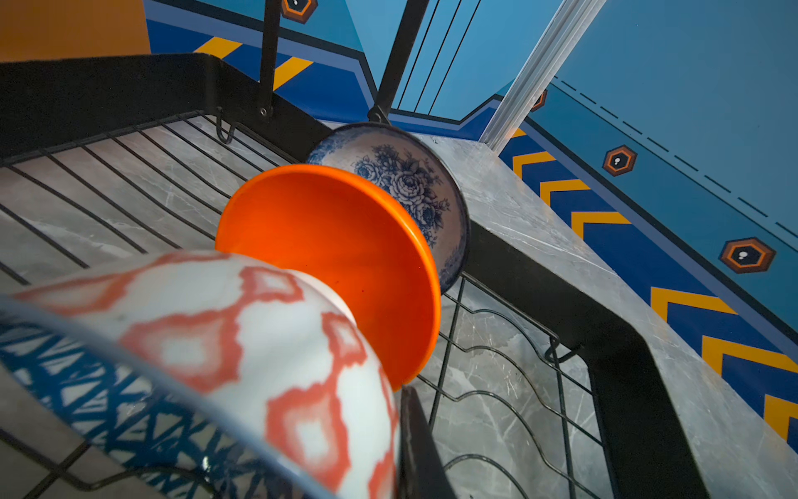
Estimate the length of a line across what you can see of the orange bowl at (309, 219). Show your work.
True size ~ 9.8 cm
Opposite edges: (249, 180), (438, 328)
Size in pixels = sqrt((438 - 249)**2 + (328 - 180)**2) = 240 px
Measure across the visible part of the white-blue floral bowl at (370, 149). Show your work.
True size ~ 9.9 cm
Opposite edges: (339, 127), (466, 250)
Size in pixels = sqrt((466 - 339)**2 + (250 - 127)**2) = 177 px
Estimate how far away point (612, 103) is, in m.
0.47
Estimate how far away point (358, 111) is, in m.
0.45
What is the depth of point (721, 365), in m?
0.40
